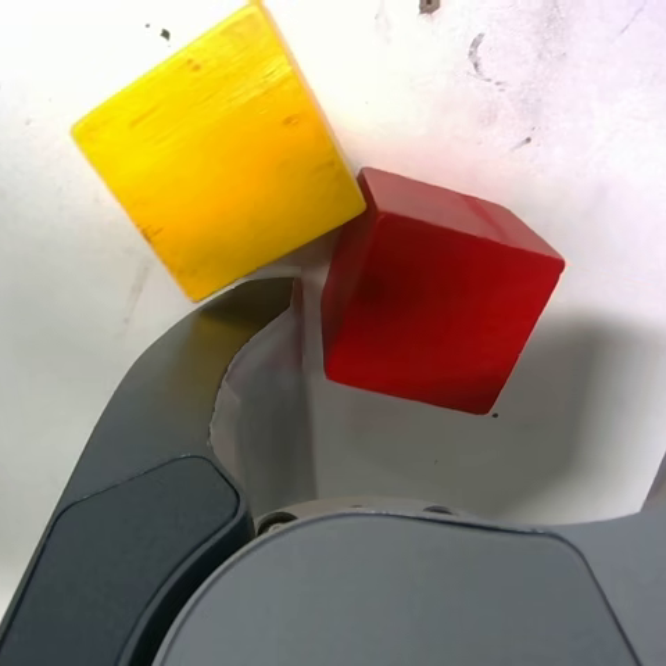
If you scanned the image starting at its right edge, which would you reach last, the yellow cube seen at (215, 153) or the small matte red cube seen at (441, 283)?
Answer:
The yellow cube
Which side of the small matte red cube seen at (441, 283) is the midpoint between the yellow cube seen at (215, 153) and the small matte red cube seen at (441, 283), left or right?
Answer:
Left
